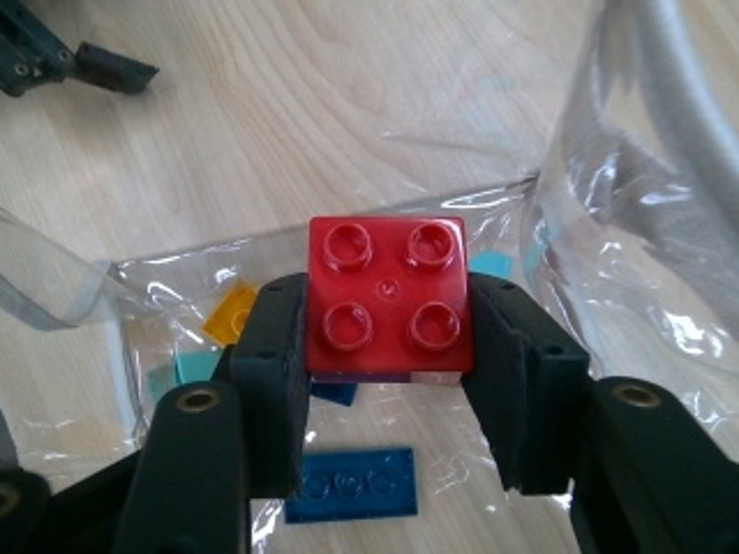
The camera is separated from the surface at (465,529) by 0.252m.
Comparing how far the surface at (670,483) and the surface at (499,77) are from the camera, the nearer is the surface at (670,483).
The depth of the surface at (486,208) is 0.277m.
